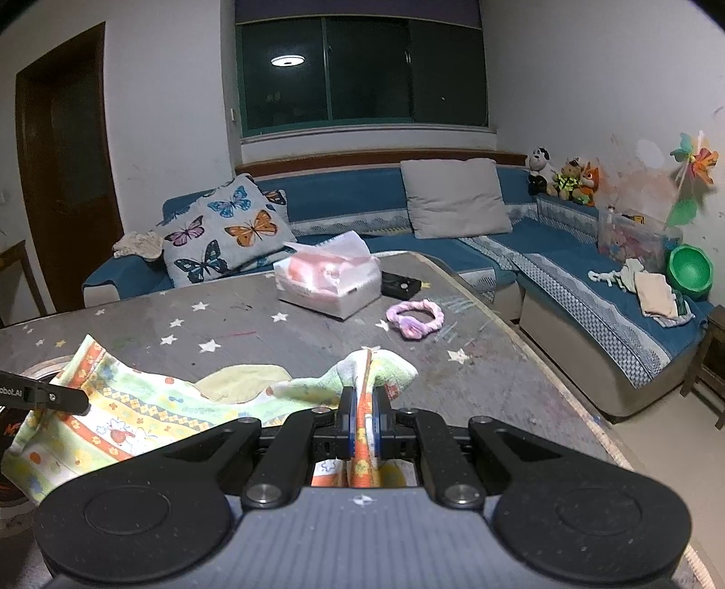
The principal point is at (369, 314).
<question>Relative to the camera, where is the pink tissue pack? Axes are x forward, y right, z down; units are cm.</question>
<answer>(39.8, -4.0, -4.1)</answer>
